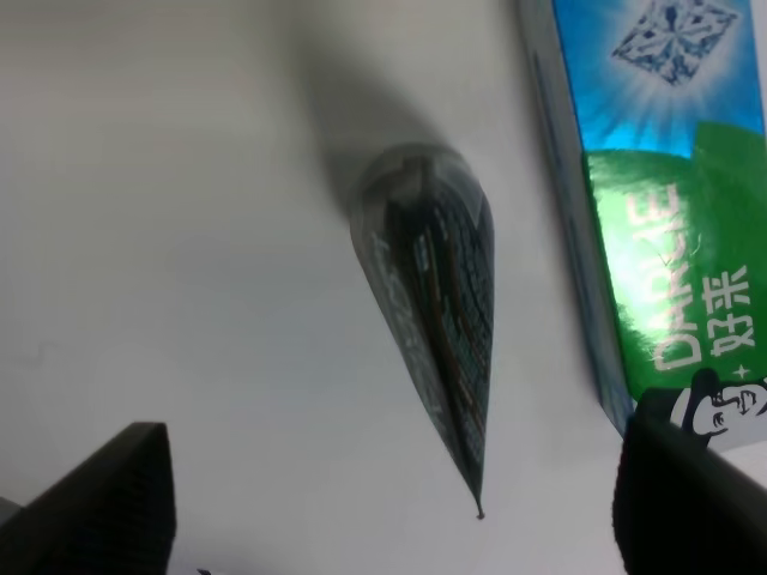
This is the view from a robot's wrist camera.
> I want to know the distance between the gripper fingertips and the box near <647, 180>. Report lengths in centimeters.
14.3 centimeters.
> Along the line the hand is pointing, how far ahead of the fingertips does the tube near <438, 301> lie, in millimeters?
49 millimeters.
